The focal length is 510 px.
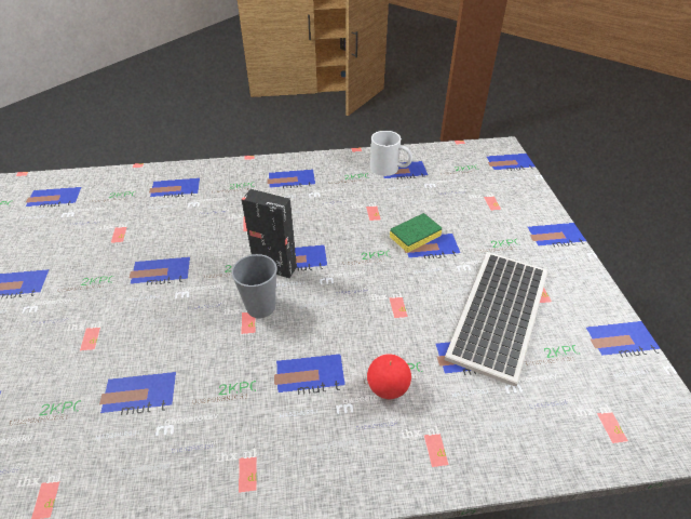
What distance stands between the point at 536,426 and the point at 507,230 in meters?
0.49

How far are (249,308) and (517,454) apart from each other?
530mm

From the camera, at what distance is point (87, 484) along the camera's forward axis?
2.529 ft

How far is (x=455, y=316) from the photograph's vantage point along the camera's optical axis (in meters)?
1.00

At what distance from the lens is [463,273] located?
108.5 centimetres

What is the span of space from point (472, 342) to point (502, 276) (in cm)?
19.0

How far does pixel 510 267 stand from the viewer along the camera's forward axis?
107.2cm

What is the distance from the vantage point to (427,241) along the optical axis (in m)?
1.15

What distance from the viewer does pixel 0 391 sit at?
88.3 centimetres

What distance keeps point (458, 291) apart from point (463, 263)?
0.09m

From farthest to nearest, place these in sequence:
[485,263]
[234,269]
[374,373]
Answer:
1. [485,263]
2. [234,269]
3. [374,373]

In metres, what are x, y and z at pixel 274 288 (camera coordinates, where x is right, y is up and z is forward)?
(-0.133, -0.054, 0.964)

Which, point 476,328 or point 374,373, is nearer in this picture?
point 374,373

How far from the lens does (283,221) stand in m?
0.96

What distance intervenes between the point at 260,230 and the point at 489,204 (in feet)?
1.90

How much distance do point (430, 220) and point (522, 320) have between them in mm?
318

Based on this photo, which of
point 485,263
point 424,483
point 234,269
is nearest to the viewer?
point 424,483

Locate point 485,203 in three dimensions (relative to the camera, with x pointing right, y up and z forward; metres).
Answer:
(0.342, 0.136, 1.251)

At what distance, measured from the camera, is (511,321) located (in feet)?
3.18

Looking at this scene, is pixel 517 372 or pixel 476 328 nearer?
pixel 517 372

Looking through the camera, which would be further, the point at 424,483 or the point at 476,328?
the point at 476,328

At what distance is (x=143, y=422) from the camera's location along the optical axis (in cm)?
84.3

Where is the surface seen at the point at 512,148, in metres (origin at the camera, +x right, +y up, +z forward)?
(0.465, 0.308, 1.426)
